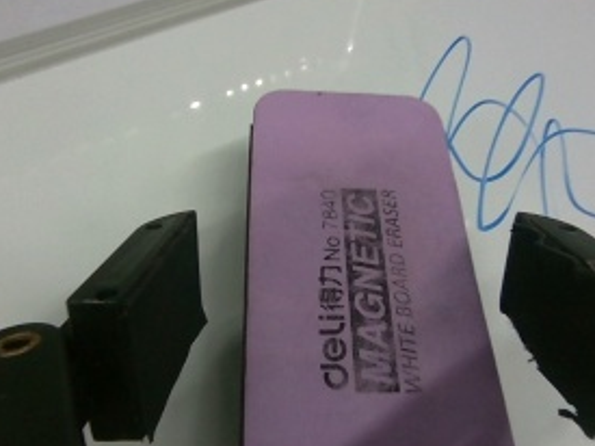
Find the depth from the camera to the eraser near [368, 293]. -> 8.7 centimeters.
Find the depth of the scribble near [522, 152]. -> 16.0 centimeters.
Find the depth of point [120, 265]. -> 7.5 centimeters.
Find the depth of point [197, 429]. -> 11.0 centimeters.
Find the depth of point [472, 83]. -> 17.6 centimeters.
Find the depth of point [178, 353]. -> 8.6 centimeters.
